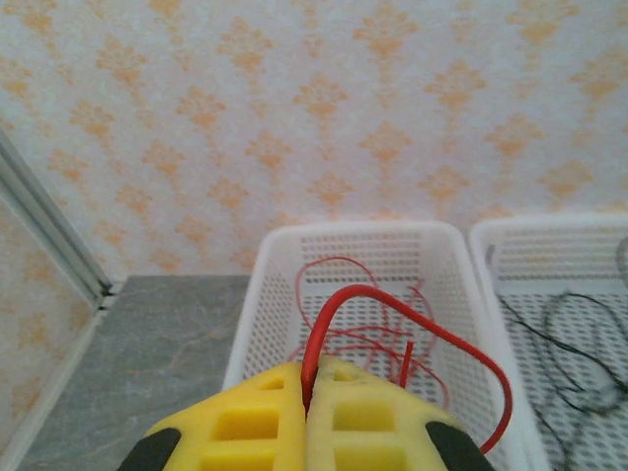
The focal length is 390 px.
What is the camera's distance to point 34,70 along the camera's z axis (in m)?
0.437

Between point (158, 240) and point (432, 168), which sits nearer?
point (432, 168)

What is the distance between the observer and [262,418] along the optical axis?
72 mm

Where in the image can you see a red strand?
(395, 304)

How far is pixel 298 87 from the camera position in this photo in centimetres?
42.4

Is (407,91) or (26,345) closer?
(407,91)

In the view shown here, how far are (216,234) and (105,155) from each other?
18.4 cm

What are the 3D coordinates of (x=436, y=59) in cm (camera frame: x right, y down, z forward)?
(12.4, -17.7, 39.1)

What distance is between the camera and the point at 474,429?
0.369m

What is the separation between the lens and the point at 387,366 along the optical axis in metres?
0.480

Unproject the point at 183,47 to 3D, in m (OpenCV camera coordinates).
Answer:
(-0.138, -0.198, 0.406)

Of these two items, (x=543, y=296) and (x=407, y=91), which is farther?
(x=543, y=296)

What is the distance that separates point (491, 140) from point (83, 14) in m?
0.458

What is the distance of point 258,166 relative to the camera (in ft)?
1.632

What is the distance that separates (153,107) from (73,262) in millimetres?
321

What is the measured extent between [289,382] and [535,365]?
47.9 centimetres

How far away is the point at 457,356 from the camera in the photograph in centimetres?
43.0

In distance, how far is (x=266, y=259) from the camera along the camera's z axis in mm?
509
